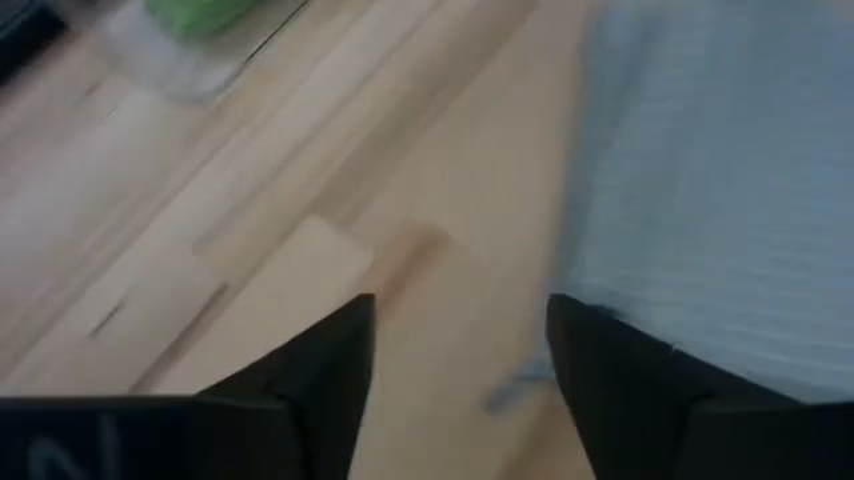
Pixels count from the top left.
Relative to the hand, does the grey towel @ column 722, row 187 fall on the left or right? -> Hmm, right.
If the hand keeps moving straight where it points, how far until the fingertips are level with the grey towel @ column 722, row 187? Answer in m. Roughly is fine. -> Around 0.08m forward.
